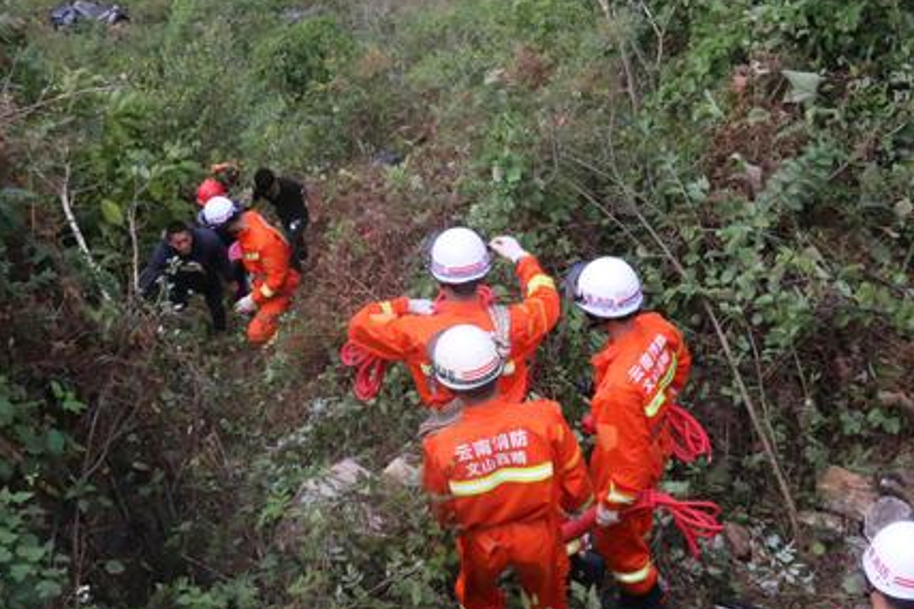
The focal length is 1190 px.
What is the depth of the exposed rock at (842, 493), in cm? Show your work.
Opposite edges: (816, 479), (875, 500)
Physical size ≈ 27.8 cm
Apparent size = √((875 − 816)² + (500 − 479)²) = 63 px
Distance = focal length × physical size ÷ apparent size = 1190 × 27.8 ÷ 63 = 525.1 cm
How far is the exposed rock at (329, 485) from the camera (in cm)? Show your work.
Opposite edges: (298, 503), (363, 466)
Physical size ≈ 29.1 cm
Apparent size = √((363 − 298)² + (503 − 466)²) = 75 px
Distance = focal length × physical size ÷ apparent size = 1190 × 29.1 ÷ 75 = 461.7 cm
